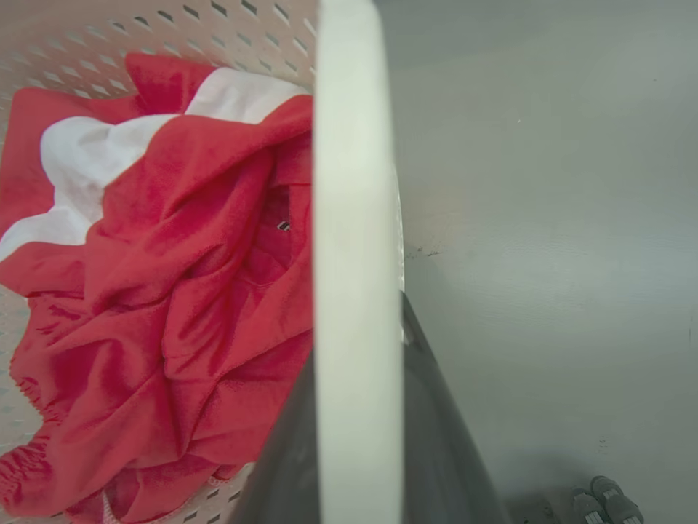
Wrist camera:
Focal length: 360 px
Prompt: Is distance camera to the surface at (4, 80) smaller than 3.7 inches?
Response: no

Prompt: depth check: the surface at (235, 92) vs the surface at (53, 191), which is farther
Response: the surface at (53, 191)

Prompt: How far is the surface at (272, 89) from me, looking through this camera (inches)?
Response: 6.3 inches

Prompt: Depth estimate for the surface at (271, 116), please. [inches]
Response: 5.8 inches

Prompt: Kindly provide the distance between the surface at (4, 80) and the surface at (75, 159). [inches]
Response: 2.8 inches

